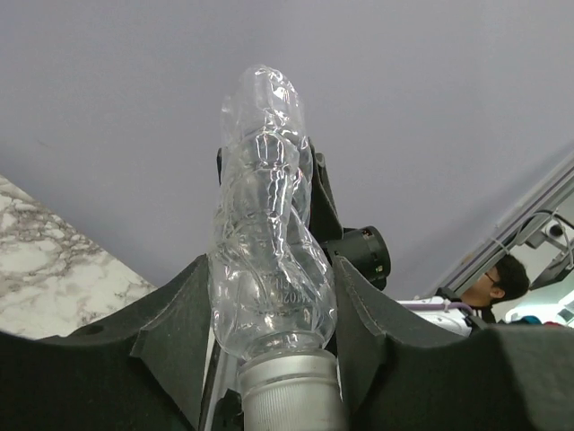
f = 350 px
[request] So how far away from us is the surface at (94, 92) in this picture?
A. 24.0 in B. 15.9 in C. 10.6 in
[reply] A. 24.0 in
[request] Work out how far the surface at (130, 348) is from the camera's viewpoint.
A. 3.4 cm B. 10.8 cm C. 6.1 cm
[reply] C. 6.1 cm
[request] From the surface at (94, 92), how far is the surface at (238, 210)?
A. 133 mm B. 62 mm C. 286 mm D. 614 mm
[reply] D. 614 mm
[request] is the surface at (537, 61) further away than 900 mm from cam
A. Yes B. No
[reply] B. No
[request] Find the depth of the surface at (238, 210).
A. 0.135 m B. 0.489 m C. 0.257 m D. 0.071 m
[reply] A. 0.135 m
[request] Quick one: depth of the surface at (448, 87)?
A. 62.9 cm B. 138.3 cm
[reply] A. 62.9 cm
